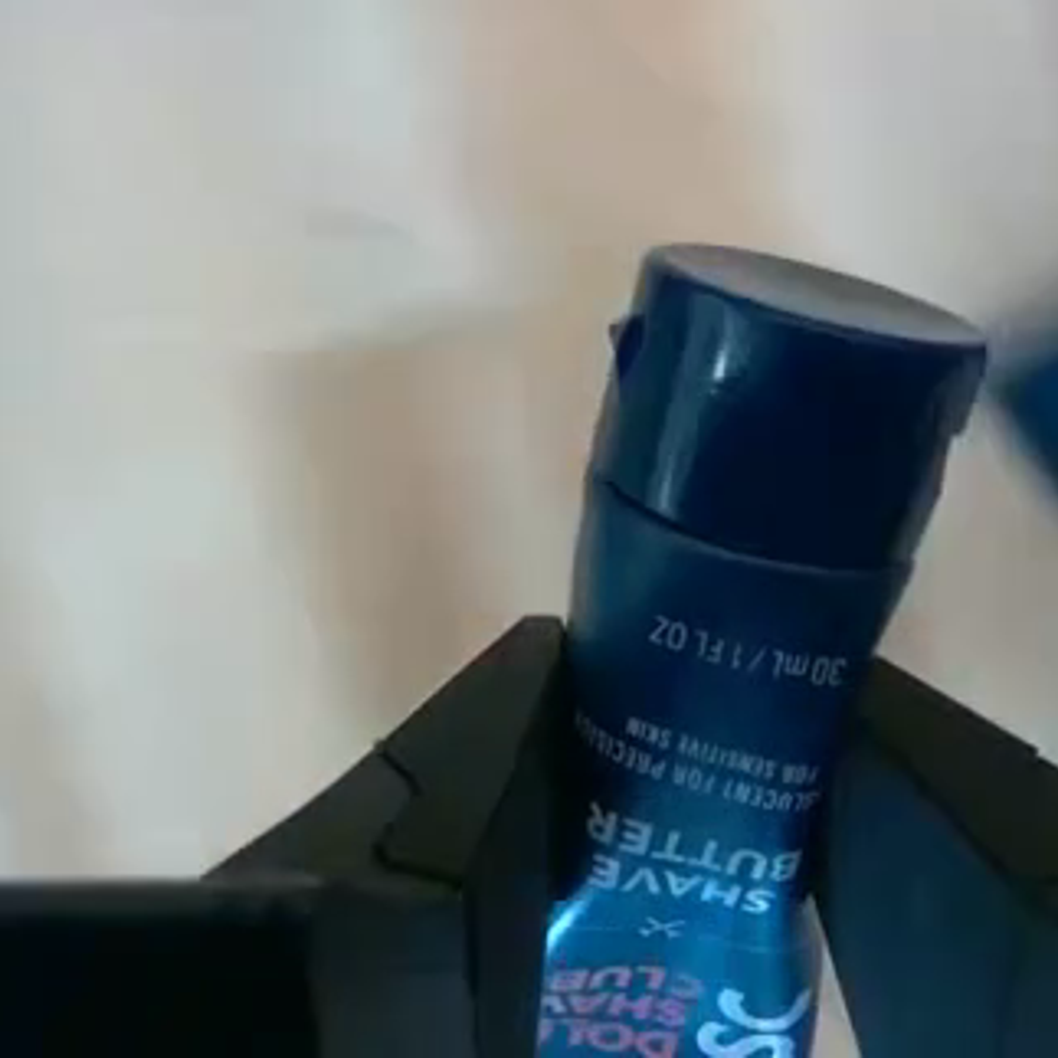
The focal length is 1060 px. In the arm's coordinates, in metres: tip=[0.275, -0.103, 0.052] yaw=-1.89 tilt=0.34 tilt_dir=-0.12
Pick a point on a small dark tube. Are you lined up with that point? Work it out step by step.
Small dark tube: at (781, 502)
Spot straight below the gripper: (673, 662)
Offset right in the image ≈ 0.008 m
Offset up in the image ≈ 0.018 m
Image right, in the arm's axes = (cos(yaw), sin(yaw)) = (cos(-1.89), sin(-1.89)) = (-0.314, -0.949)
Image up, in the arm's axes = (-sin(yaw), cos(yaw)) = (0.949, -0.314)
Move = offset right × image right + offset up × image up = 0.008 × (-0.314, -0.949) + 0.018 × (0.949, -0.314) = (0.015, -0.013) m
Goal = tip + move = (0.275, -0.103) + (0.015, -0.013) = (0.290, -0.116) m
Length of the move = √(0.015² + (-0.013)²) = 0.01985 m
Lined up (within 0.02 m)? 0.01985 < 0.02, so yes
